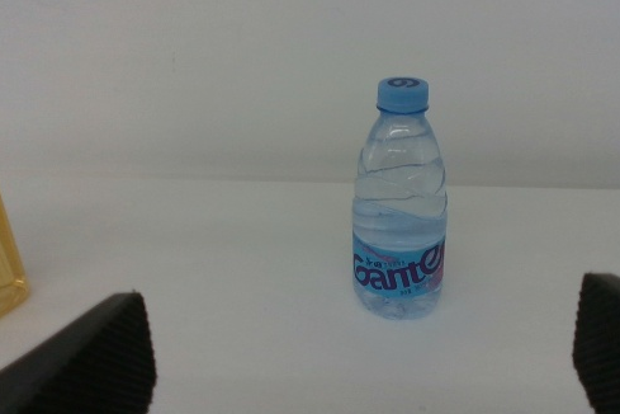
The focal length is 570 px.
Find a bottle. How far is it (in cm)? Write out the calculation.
Position in the image: (401, 198)
Opposite edges: (400, 78), (400, 318)
Span in pixels = 318 - 78 = 240 px
Physical span ≈ 16.0 cm
Distance = focal length * physical span / span in pixels = 570 * 16.0 / 240 = 38.0 cm
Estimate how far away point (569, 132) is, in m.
0.616
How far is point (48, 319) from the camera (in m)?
0.411
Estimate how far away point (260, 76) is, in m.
0.619
